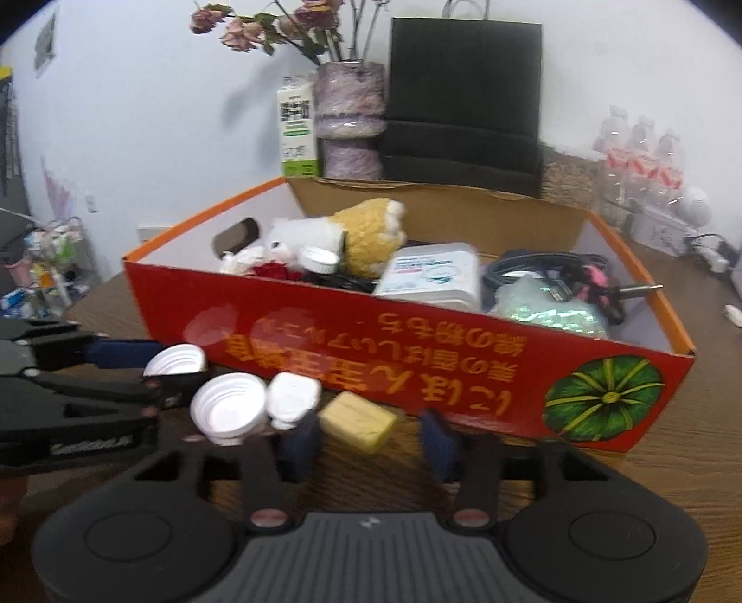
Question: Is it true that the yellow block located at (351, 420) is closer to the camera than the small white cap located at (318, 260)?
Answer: yes

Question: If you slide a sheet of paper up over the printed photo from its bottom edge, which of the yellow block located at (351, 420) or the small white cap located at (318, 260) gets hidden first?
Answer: the yellow block

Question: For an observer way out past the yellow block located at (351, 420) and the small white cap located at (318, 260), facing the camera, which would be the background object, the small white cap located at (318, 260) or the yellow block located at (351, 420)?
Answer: the yellow block

